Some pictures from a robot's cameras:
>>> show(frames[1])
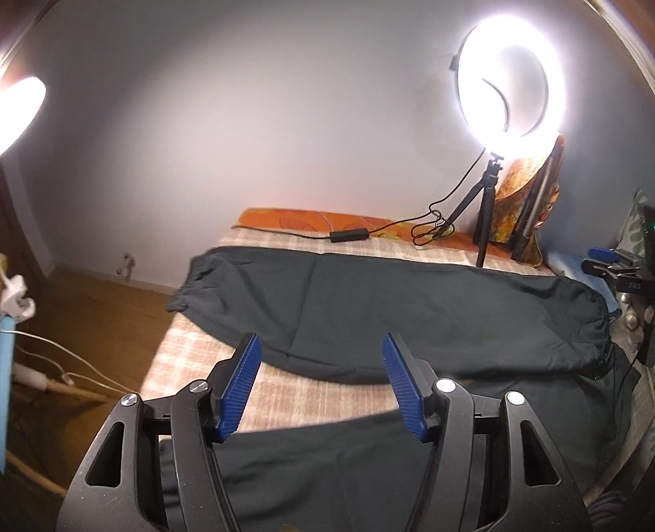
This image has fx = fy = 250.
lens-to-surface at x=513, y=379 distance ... 235 millimeters.
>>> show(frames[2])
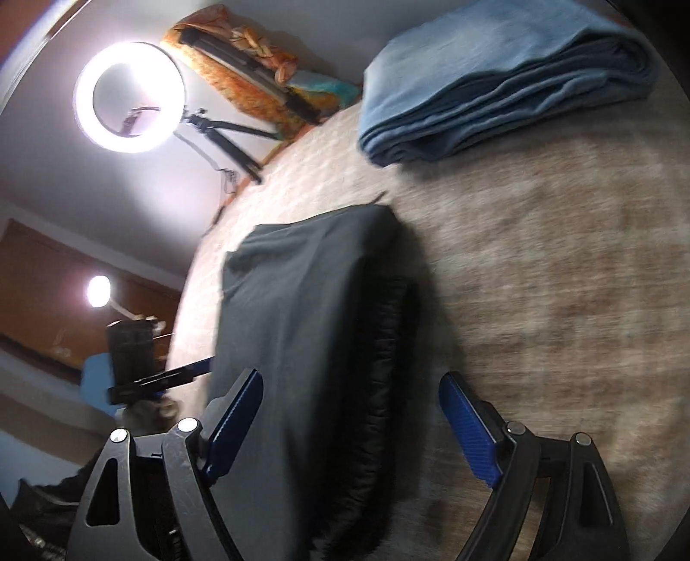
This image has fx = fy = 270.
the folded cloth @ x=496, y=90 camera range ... 104 millimeters.
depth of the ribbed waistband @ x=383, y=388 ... 117 millimeters.
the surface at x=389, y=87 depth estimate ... 168 millimeters.
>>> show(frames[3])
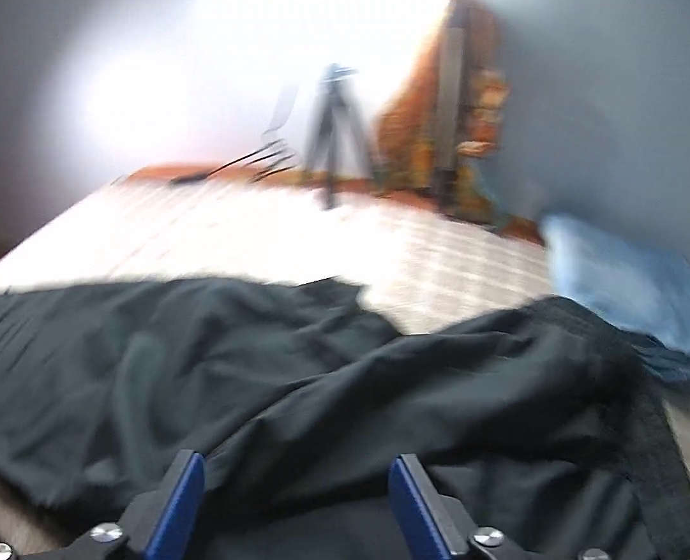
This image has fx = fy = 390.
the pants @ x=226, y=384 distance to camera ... 293 millimeters.
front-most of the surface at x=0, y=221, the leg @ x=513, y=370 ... The leg @ x=513, y=370.
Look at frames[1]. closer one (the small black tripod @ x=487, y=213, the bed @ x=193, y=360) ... The bed.
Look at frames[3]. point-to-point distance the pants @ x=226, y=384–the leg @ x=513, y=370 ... 231 millimeters.
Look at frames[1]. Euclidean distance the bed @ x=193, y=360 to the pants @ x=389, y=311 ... 254 millimeters.
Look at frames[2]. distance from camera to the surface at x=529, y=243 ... 102 millimeters.
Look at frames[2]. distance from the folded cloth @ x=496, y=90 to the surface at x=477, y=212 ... 82 millimeters.
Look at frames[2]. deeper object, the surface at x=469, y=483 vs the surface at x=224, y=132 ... The surface at x=224, y=132.
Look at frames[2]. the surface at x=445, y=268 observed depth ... 133 millimeters.
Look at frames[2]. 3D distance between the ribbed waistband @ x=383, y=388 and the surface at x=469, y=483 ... 61 millimeters.
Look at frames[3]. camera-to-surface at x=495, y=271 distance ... 456 millimeters.
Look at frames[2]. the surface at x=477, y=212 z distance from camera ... 128 millimeters.
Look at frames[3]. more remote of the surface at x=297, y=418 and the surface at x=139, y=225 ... The surface at x=139, y=225.
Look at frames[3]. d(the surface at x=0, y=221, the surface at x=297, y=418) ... 1654 millimeters.
